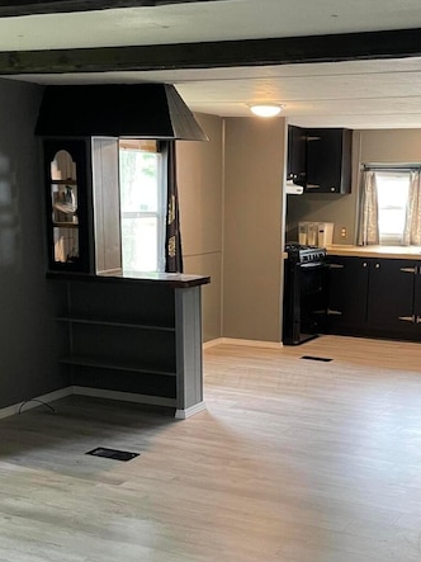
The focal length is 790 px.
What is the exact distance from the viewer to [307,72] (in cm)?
485

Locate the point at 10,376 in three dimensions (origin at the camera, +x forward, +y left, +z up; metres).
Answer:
(5.73, 1.43, -0.69)

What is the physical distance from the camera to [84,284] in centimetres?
618

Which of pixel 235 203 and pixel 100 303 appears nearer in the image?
pixel 100 303

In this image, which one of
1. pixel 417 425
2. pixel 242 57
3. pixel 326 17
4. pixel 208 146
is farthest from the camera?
pixel 208 146

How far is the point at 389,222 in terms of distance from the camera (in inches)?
366

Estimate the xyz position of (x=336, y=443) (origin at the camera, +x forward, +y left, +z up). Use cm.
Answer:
(506, -83, -106)

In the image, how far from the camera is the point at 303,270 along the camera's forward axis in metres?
8.37

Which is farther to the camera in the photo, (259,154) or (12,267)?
(259,154)

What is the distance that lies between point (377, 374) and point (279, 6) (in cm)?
448

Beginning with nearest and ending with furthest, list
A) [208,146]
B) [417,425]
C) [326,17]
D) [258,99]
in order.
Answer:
[326,17] → [417,425] → [258,99] → [208,146]

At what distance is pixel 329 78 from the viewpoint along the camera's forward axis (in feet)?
16.3

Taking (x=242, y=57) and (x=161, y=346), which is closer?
(x=242, y=57)

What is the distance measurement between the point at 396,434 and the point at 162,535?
2.22m

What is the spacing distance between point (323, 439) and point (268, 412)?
28.3 inches

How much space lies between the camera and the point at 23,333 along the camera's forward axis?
19.1 feet

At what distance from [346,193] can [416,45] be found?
19.1ft

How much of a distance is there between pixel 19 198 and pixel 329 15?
3112mm

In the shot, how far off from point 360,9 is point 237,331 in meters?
5.53

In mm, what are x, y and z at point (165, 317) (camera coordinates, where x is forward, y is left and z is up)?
(5915, 332, -279)

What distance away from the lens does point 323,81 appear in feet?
17.0

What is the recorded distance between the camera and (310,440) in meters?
5.11

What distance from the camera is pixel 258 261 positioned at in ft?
27.0
